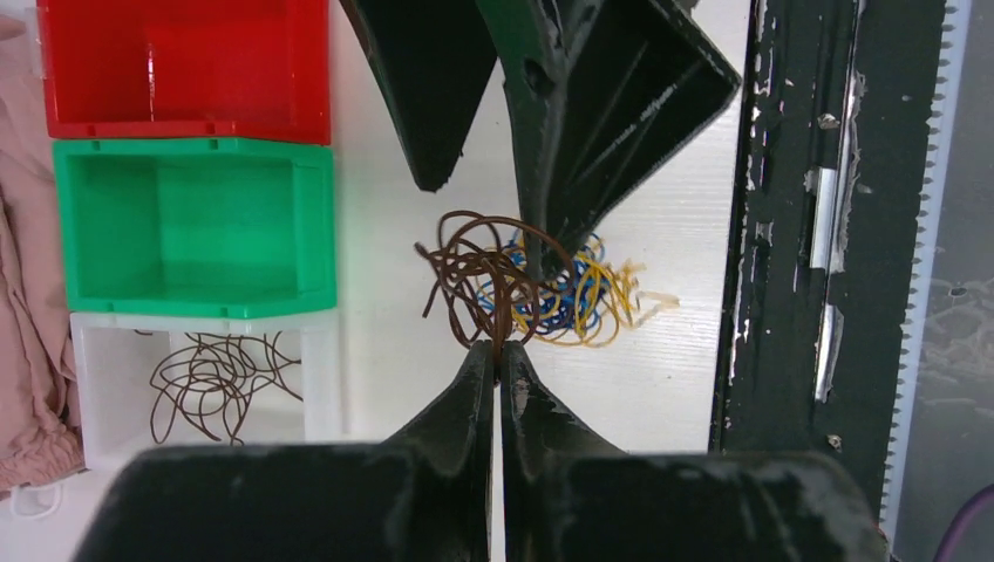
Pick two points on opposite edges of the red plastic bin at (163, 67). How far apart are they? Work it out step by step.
Actual span ~ 18.5 cm
Opposite edges: (45, 72), (329, 72)
Span in pixels = 329 - 45 = 284 px
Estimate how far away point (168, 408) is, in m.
0.431
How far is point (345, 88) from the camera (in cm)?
38.9
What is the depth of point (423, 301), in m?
0.404
